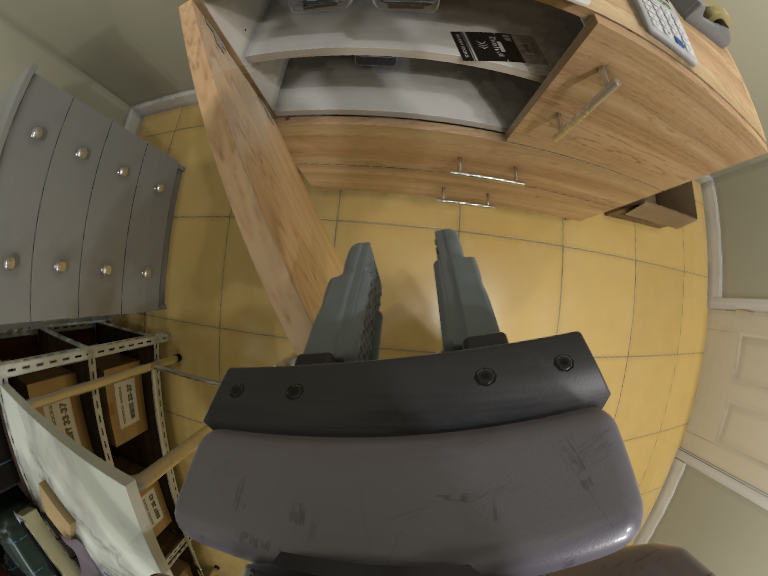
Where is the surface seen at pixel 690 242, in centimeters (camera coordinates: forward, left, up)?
(94.6, -153.8, 22.8)

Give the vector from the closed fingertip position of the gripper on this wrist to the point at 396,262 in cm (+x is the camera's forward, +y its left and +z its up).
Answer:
(81.3, -2.8, 6.7)

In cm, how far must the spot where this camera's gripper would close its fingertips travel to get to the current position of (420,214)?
85.1

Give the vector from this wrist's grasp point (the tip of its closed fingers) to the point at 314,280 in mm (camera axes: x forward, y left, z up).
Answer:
(74, 64, -9)

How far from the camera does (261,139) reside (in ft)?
0.893

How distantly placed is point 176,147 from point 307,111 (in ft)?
3.091

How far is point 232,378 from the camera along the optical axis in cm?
7.4

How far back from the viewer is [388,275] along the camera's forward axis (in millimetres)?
966

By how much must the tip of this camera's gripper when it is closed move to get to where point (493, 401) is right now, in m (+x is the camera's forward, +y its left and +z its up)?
(-0.099, -0.010, -0.036)

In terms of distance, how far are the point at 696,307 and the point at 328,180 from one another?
5.878ft

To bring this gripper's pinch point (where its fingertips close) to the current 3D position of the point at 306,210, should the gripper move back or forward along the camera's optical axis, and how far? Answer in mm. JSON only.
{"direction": "forward", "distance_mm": 214}

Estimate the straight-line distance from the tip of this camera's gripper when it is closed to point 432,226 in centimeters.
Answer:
84.6

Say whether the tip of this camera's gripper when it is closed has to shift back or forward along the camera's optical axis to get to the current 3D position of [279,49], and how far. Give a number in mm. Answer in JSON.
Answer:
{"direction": "forward", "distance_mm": 168}

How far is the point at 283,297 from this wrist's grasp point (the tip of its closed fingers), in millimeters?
74

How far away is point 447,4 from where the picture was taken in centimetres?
31.8

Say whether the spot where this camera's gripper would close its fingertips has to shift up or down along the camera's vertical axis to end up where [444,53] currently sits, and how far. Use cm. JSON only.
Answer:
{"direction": "up", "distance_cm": 30.3}

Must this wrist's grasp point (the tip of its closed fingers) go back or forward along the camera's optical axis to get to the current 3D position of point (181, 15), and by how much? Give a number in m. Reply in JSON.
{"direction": "forward", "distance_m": 0.019}

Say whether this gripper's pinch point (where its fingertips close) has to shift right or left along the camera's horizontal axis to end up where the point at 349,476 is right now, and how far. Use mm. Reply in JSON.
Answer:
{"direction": "left", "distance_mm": 18}

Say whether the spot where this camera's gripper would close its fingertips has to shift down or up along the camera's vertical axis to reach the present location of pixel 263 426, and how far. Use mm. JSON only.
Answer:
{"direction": "down", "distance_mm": 45}

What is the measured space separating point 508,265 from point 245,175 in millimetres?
940
